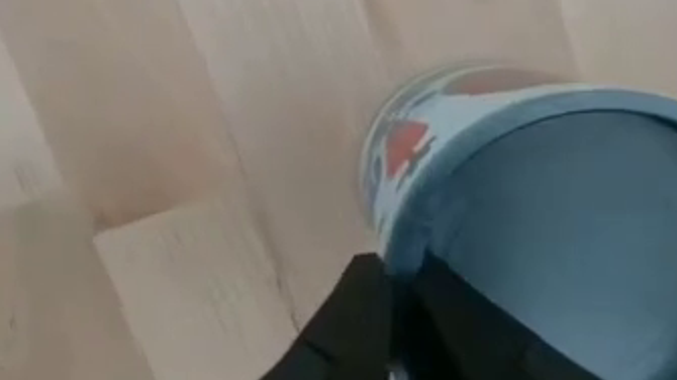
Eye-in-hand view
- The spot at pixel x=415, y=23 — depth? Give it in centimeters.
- 16.8cm.
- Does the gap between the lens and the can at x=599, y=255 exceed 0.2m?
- No.
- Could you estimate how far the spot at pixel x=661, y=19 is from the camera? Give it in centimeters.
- 16.9cm.
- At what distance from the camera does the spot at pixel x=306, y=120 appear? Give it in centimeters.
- 17.3cm.
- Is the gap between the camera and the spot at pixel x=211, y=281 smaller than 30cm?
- Yes.
